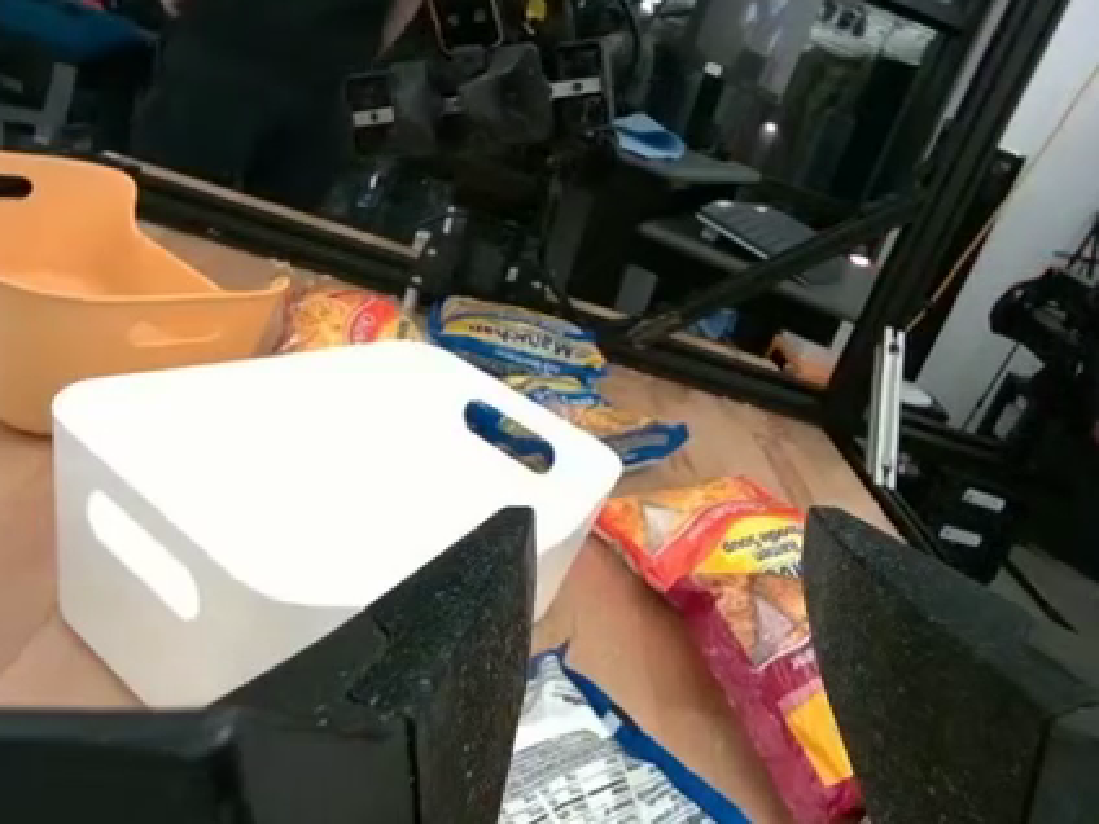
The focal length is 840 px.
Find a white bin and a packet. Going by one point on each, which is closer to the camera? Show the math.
White bin: at (244, 576), depth ≈ 23.1 cm
Packet: at (711, 537), depth ≈ 42.3 cm
Comparison: 23.1 < 42.3
Answer: white bin
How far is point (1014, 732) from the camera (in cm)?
6.1
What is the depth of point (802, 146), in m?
3.56
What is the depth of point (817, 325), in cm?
109.3
